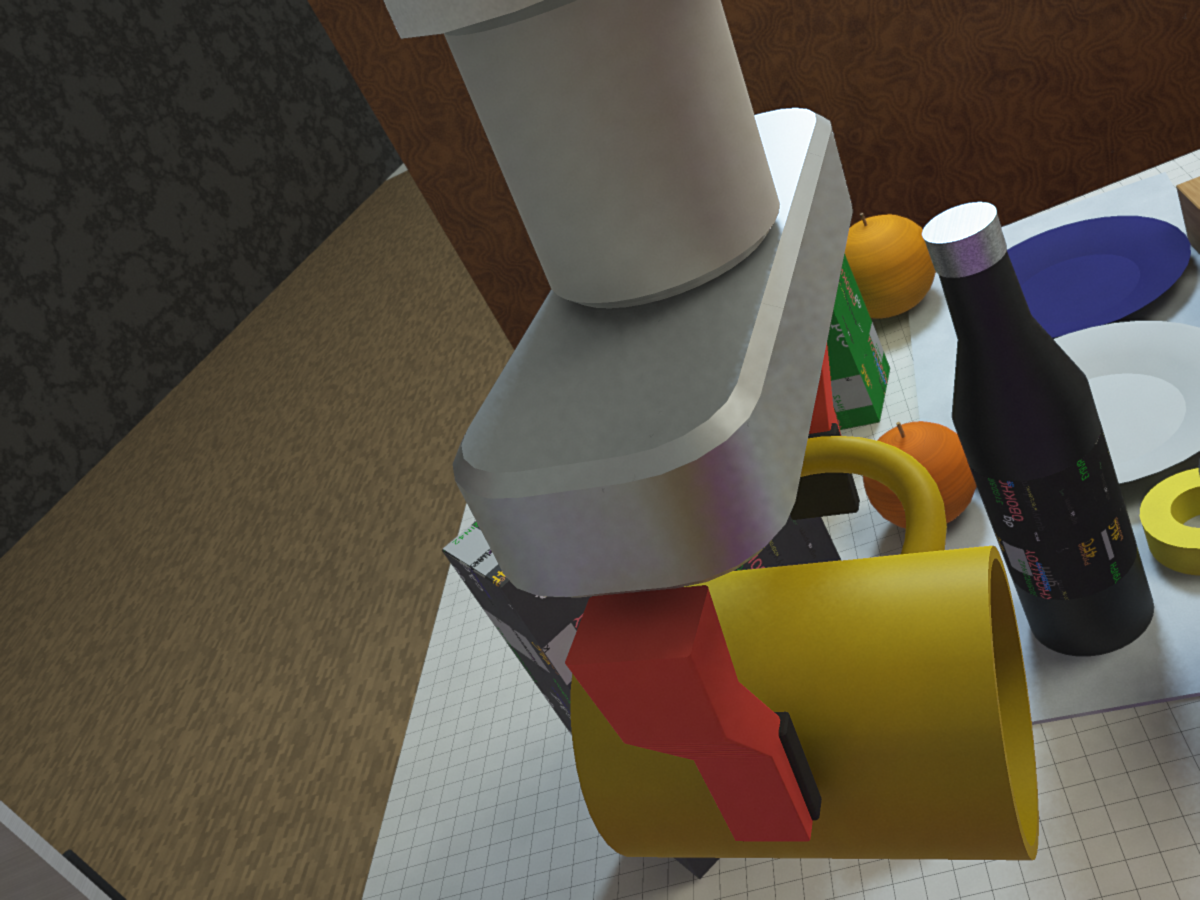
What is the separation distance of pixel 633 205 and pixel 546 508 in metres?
0.059

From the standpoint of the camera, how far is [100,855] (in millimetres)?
2046

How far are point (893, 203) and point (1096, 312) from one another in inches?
16.06

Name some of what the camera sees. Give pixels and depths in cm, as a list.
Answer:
- bottle (1036, 450): 49.1 cm
- plate (1097, 269): 80.9 cm

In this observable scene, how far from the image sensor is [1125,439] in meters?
0.658

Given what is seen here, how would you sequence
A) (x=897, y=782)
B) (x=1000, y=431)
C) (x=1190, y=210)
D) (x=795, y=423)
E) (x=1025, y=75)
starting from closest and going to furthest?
1. (x=795, y=423)
2. (x=897, y=782)
3. (x=1000, y=431)
4. (x=1190, y=210)
5. (x=1025, y=75)

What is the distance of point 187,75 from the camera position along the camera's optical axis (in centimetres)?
446.8

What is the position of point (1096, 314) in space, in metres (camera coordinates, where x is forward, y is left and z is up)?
(0.765, -0.335, 0.091)

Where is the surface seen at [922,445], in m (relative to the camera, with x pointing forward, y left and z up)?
(0.650, -0.185, 0.003)

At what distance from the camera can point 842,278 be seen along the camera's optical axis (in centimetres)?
77.7

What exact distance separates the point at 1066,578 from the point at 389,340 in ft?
10.364

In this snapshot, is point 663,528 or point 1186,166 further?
point 1186,166

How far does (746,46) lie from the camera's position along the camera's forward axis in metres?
1.068

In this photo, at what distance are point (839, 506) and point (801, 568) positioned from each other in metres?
0.049

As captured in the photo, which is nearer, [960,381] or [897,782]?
[897,782]

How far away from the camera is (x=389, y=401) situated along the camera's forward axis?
10.293 ft

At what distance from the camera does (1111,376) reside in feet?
2.325

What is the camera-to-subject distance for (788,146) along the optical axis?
0.257m
